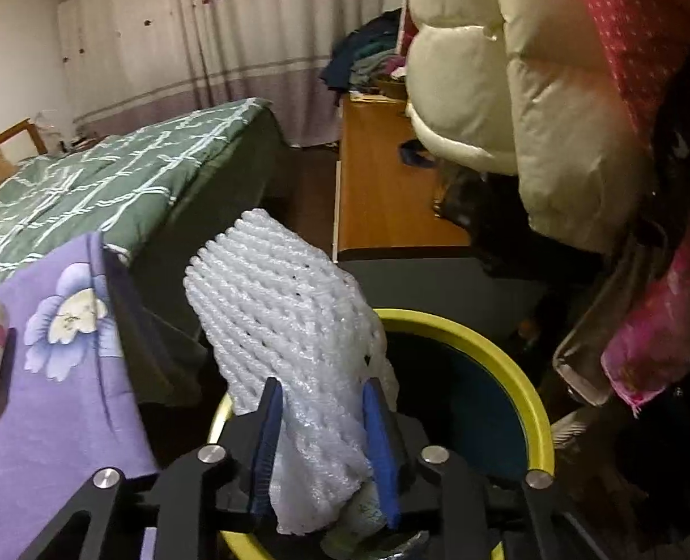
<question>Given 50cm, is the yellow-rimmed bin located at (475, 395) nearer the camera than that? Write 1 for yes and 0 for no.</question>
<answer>1</answer>
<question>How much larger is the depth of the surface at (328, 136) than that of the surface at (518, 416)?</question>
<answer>Around 244.0cm.</answer>
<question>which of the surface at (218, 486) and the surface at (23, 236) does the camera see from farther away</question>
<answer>The surface at (23, 236).</answer>
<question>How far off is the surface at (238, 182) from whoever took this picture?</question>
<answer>Around 132.9cm.</answer>
